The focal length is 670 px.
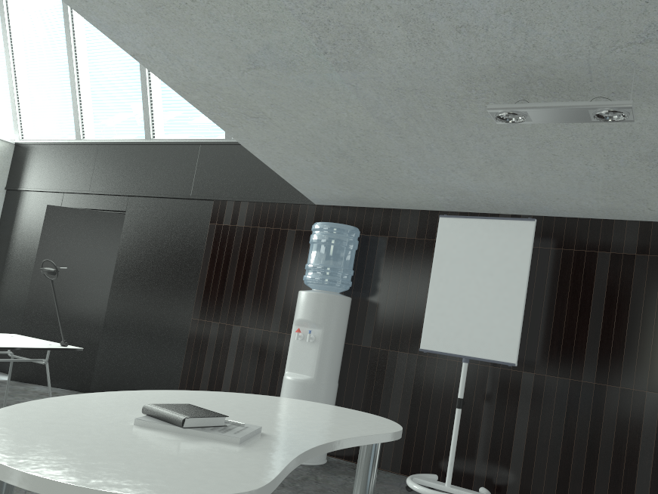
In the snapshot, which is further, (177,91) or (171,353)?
(171,353)

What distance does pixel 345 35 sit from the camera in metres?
3.06

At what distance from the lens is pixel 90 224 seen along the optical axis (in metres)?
6.73

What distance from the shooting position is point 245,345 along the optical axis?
571cm

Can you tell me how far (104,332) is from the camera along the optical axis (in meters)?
6.48

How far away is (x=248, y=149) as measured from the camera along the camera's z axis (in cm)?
469

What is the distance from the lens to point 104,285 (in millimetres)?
6629

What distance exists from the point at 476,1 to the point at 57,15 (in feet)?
18.7

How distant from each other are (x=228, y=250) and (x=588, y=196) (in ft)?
10.0

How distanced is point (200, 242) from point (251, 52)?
302 centimetres

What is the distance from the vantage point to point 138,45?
3.55 meters

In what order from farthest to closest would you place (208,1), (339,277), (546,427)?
(339,277) → (546,427) → (208,1)

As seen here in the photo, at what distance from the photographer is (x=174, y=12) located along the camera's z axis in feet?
10.4

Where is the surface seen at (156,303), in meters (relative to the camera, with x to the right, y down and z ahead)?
(-1.63, 0.53, 6.25)

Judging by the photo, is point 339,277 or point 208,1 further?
point 339,277

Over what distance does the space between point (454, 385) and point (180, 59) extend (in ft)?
9.63

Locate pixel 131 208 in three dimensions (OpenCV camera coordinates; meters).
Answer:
(-1.96, -0.38, 6.60)

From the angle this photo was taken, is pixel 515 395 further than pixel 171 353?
No

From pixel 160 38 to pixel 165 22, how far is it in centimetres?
18

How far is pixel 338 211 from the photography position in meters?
5.53

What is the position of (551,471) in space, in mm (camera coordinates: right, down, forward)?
(1484, 1503, 4510)

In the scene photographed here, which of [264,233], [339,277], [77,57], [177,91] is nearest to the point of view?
[177,91]

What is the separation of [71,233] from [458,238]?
4090 mm
